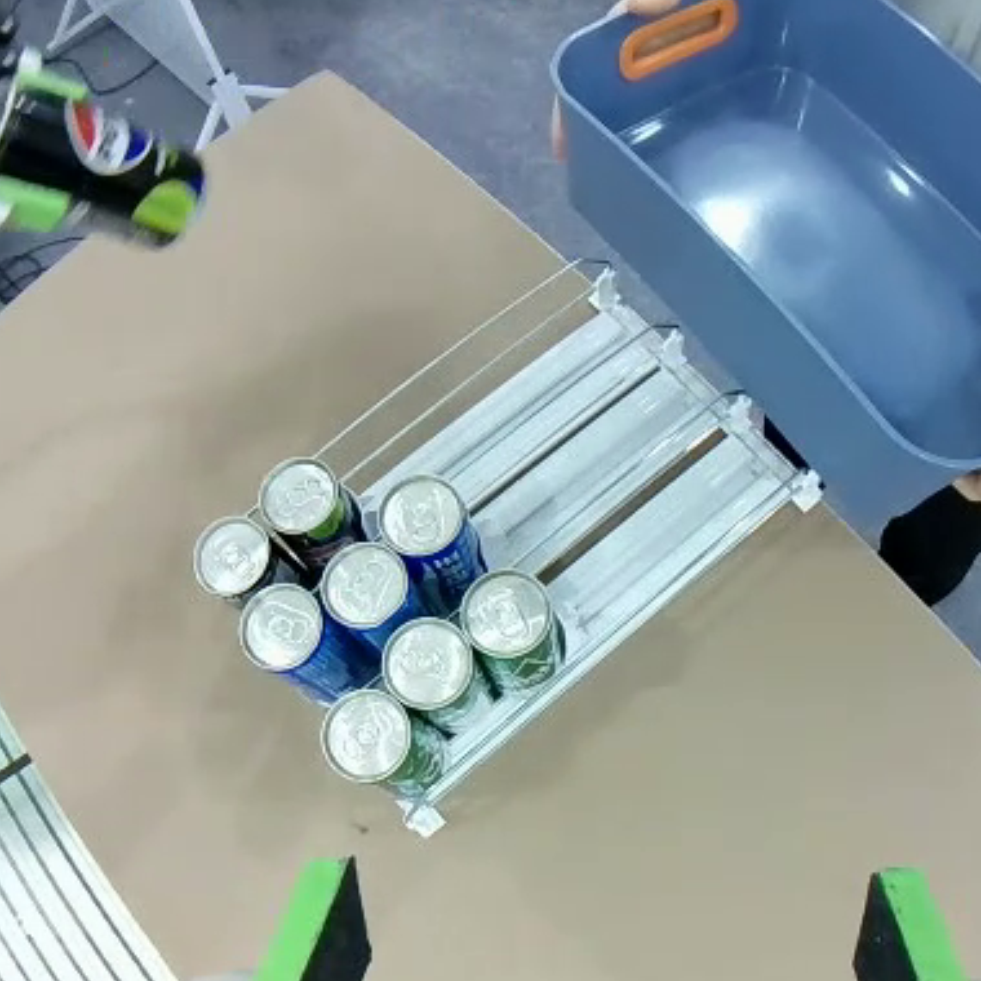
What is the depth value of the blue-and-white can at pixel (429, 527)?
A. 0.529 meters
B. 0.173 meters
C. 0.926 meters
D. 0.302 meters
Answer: A
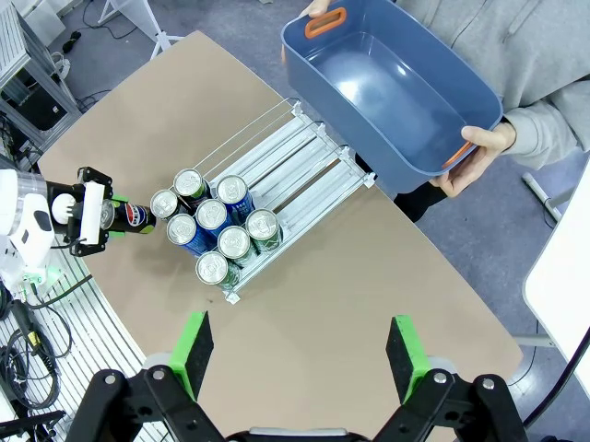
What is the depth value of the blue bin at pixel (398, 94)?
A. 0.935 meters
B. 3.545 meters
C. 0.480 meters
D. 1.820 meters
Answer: C
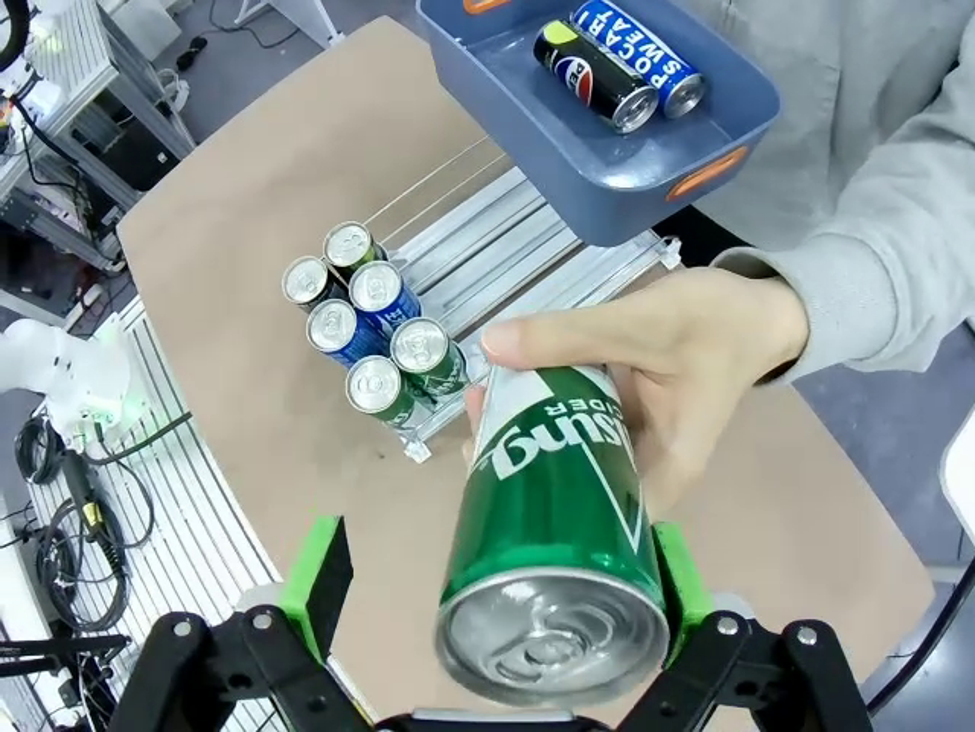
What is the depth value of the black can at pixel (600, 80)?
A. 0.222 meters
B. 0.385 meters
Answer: B
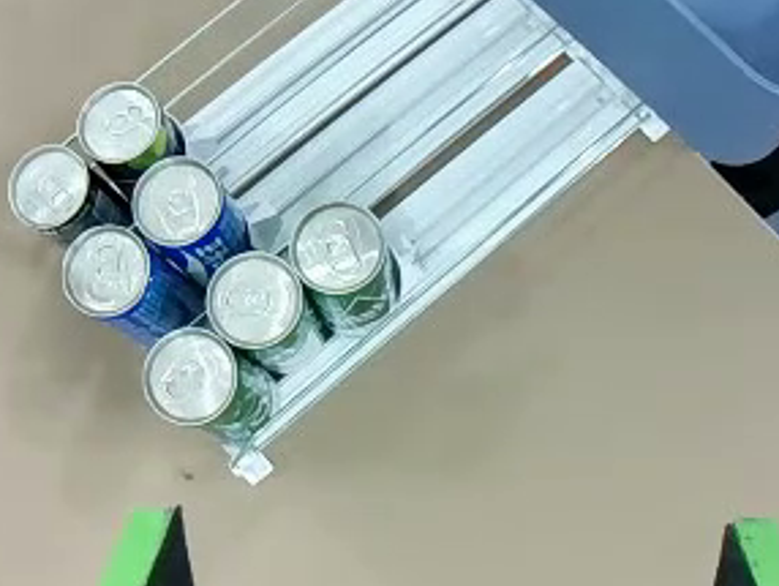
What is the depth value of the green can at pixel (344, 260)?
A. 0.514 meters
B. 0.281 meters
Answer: A
